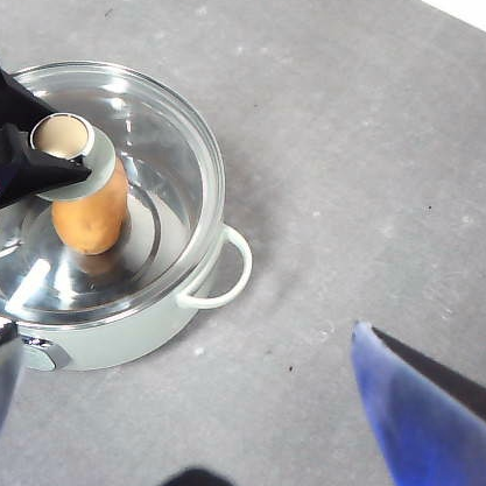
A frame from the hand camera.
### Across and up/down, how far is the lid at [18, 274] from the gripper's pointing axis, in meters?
left: 0.155 m and down: 0.137 m

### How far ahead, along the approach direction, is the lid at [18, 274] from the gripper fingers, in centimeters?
31.9 cm

